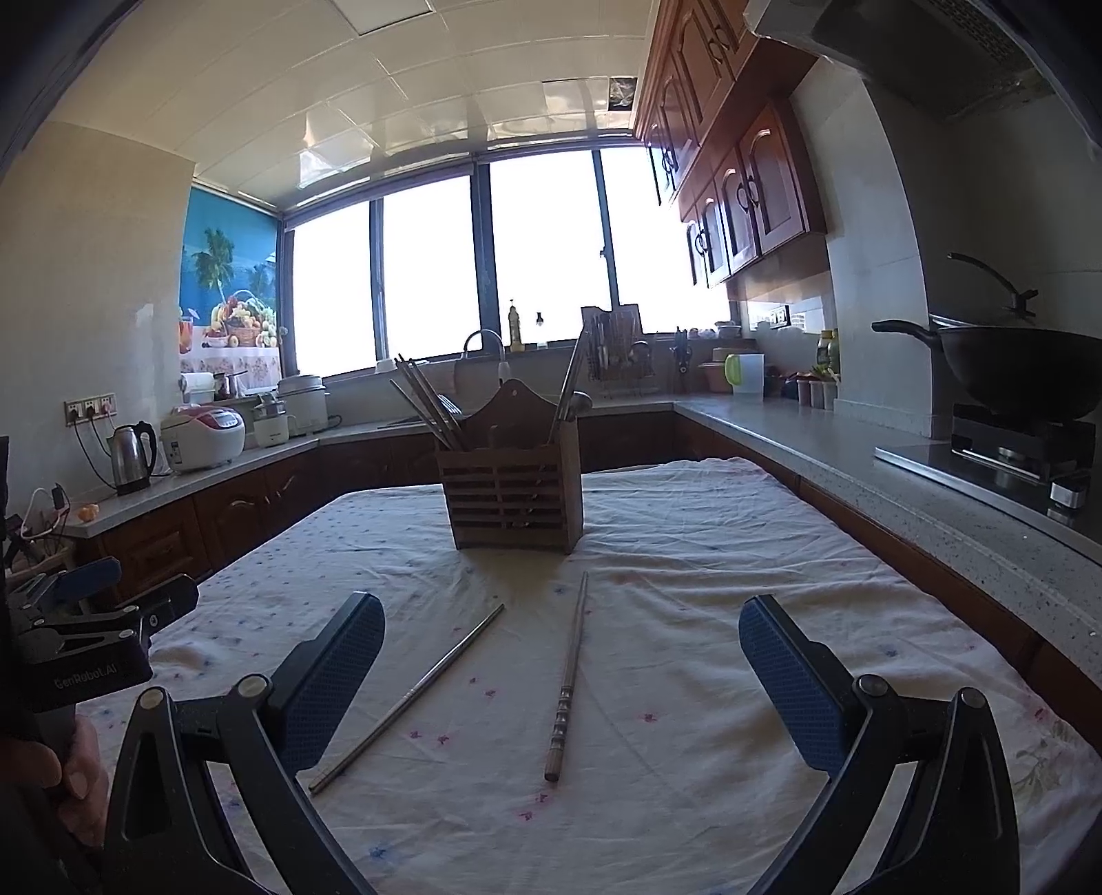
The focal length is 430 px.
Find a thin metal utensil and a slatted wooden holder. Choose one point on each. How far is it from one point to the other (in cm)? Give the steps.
Thin metal utensil: pixel (438, 669), depth ≈ 26.0 cm
Slatted wooden holder: pixel (510, 492), depth ≈ 44.7 cm
Offset in the image plane ≈ 11.7 cm
Depth offset = 44.7 - 26.0 = 18.7 cm
Total distance = √(offset in the image plane² + depth offset²) = √(11.7² + 18.7²) = 22.1 cm
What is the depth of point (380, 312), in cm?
215.4
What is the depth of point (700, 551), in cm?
40.5
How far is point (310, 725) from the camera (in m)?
0.061
